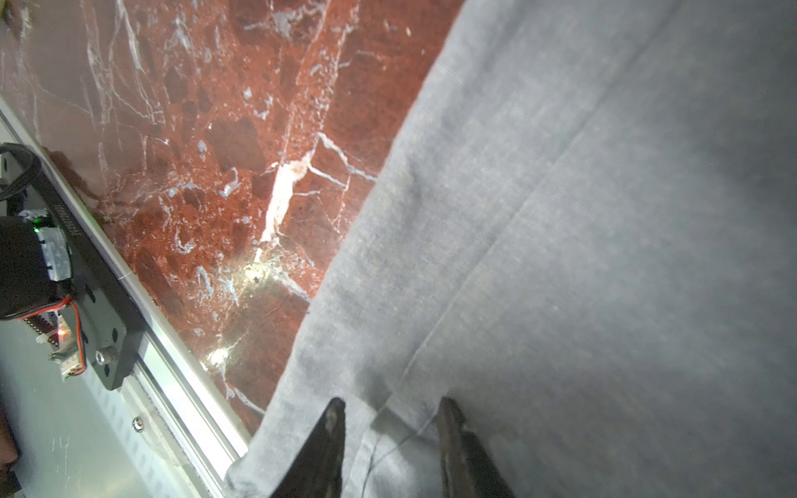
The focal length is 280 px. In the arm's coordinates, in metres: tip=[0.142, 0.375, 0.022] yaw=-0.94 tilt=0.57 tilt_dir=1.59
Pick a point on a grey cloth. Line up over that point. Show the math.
Grey cloth: pixel (563, 274)
Where the gripper would land: (398, 391)
Offset right in the picture: about 0.048 m
Offset up in the picture: about 0.048 m
Picture right, in the arm's axes = (cos(yaw), sin(yaw)) = (cos(-0.94), sin(-0.94)) = (0.590, -0.808)
Picture up, in the arm's axes = (-sin(yaw), cos(yaw)) = (0.808, 0.590)
Move = offset right * picture right + offset up * picture up = 0.048 * (0.590, -0.808) + 0.048 * (0.808, 0.590) = (0.067, -0.010) m
New position = tip + move = (0.142, 0.375) + (0.067, -0.010) = (0.209, 0.365) m
Length of the move = sqrt(0.067^2 + (-0.010)^2) = 0.068 m
Lined up to begin with (within 0.02 m)? 0.068 >= 0.02, so no
